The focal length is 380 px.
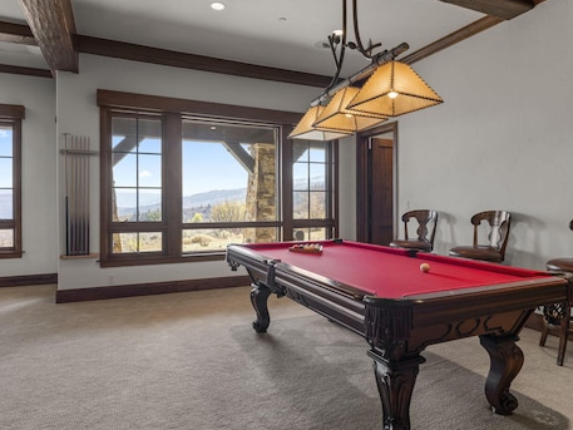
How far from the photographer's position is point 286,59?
16.6 ft

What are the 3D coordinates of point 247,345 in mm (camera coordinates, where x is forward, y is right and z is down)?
(3006, -303, 1018)

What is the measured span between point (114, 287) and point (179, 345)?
6.41 feet

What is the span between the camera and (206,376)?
247cm

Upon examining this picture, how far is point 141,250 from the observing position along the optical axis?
4870 millimetres

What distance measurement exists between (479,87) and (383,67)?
2.16m

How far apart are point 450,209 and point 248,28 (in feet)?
9.88

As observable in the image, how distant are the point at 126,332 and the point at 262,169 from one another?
308 cm

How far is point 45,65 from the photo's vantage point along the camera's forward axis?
16.9 feet

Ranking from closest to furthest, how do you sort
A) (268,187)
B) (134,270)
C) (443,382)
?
(443,382), (134,270), (268,187)

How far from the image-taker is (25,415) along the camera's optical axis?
6.63ft

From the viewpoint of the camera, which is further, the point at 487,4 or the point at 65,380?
the point at 487,4

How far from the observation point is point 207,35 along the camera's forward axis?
4310 mm

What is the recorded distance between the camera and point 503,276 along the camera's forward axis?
2.04 metres

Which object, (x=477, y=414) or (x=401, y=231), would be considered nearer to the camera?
(x=477, y=414)

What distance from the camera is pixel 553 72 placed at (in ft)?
10.8

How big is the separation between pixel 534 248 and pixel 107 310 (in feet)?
13.9

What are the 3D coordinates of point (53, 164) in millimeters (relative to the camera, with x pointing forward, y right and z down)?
(5414, -3278, -707)

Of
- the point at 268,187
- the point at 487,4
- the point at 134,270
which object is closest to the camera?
the point at 487,4

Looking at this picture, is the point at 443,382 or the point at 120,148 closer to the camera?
the point at 443,382

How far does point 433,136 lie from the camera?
180 inches

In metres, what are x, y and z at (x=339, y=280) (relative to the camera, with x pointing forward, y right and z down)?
(1.91, 0.26, 0.32)

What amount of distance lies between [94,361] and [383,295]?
218 centimetres
